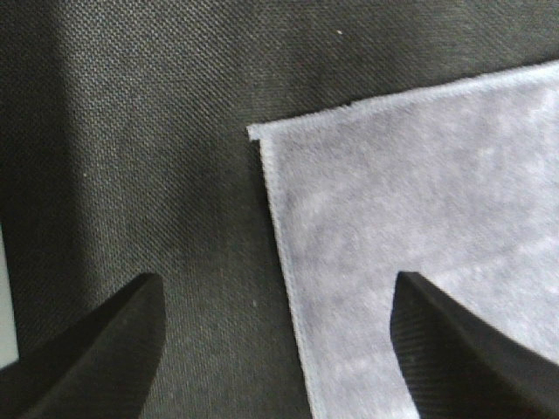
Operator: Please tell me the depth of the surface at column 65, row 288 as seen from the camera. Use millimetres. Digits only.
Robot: 185
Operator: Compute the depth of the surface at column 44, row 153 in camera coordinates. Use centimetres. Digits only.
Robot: 17.8
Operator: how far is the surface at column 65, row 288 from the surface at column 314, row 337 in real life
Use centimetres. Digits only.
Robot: 10.9
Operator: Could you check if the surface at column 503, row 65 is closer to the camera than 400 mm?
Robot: Yes
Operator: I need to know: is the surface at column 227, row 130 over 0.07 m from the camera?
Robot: Yes
